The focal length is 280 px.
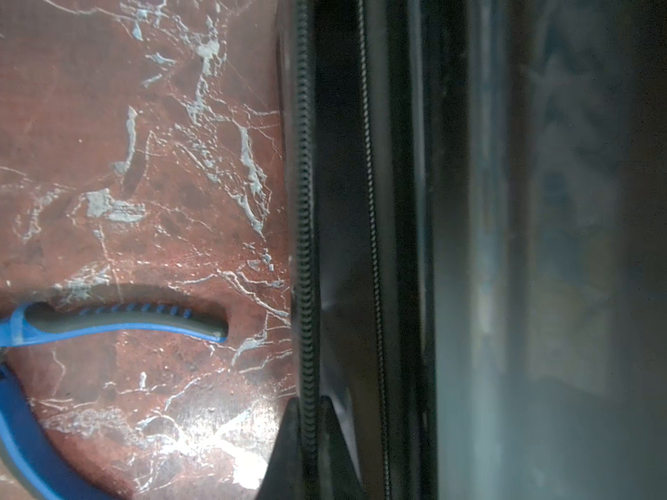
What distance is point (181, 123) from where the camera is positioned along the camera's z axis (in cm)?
16.5

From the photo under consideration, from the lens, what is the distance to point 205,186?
17.1 centimetres

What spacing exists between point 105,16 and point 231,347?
0.200m

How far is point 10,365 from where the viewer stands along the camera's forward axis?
0.458 ft

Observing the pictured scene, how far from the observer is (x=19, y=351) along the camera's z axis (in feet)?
0.461

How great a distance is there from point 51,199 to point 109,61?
82 millimetres

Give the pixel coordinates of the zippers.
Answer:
(304, 216)

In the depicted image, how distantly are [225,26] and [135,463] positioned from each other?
26.2cm

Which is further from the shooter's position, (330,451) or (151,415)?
(151,415)

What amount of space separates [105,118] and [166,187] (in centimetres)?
4.9

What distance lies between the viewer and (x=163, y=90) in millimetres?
161

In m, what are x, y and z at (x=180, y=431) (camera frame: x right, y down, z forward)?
(-0.098, 0.108, 0.170)

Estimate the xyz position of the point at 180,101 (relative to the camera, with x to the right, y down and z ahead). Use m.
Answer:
(-0.095, -0.087, 0.165)

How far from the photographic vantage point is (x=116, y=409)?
0.517 feet

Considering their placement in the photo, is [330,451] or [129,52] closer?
[330,451]

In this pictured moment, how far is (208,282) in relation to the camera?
173 millimetres

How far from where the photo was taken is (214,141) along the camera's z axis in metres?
0.172

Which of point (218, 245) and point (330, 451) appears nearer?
point (330, 451)
